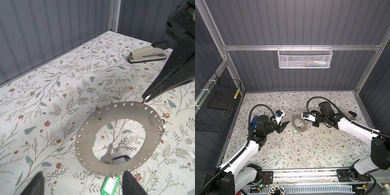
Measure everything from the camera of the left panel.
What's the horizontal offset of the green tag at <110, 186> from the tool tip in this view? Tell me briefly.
54 mm right.
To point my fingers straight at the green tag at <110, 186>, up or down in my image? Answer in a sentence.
Move down in the image.
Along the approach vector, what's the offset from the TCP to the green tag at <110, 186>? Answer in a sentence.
I'd say 97 mm.
